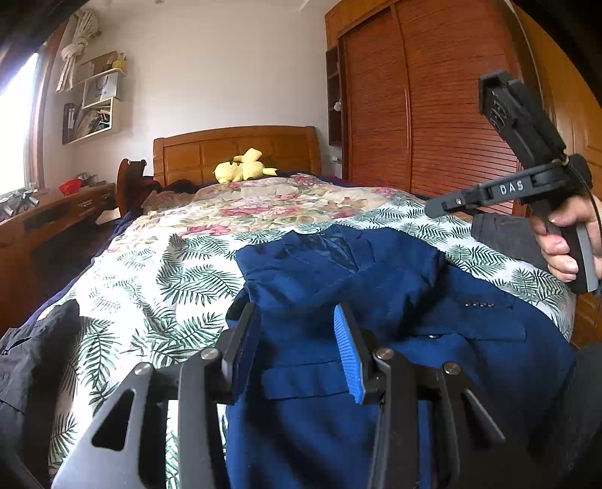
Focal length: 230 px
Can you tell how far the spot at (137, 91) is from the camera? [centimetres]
~128.2 cm
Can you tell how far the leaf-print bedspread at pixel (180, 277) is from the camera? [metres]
~0.442 m
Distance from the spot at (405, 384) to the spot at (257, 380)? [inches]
~6.4 in
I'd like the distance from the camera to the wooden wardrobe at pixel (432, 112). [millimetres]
~899 mm
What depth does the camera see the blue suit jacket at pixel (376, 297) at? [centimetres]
~32.5 cm
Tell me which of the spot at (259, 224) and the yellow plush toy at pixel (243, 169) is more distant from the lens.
The yellow plush toy at pixel (243, 169)
